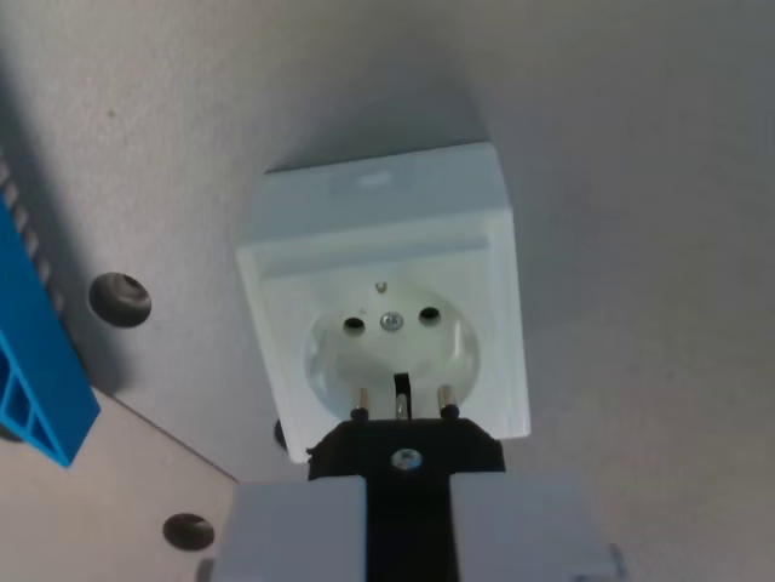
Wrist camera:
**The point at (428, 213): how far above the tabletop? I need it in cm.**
4.3

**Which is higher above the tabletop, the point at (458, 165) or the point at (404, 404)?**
point at (404, 404)

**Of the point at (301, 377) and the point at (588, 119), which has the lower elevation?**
point at (588, 119)

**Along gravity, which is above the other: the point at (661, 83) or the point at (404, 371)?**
point at (404, 371)

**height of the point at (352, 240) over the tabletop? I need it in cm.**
4.7

